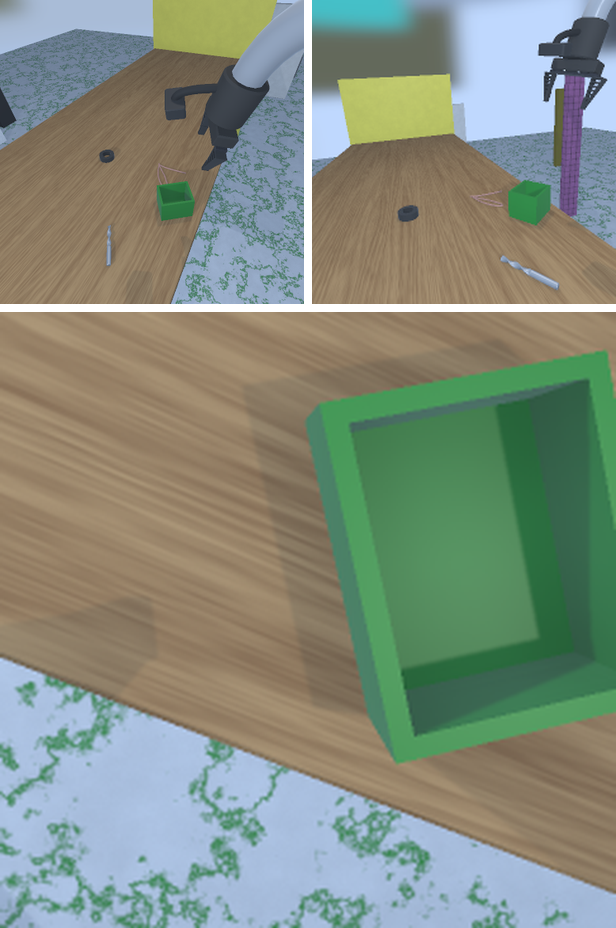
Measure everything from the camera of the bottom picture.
The 3D distance between the surface at (x=302, y=866) and the bin at (x=489, y=554) comes to 32.6 inches.
The depth of the surface at (x=24, y=803) is 45.3 inches.
The camera sees the bin at (x=489, y=554) at a depth of 15.2 inches.
Seen from the camera, the surface at (x=271, y=567) lies at a depth of 15.2 inches.
The surface at (x=528, y=827) is at a depth of 15.7 inches.
The range from the camera to the surface at (x=274, y=426) is 15.0 inches.
Judging by eye, the surface at (x=302, y=866) is 46.0 inches from the camera.
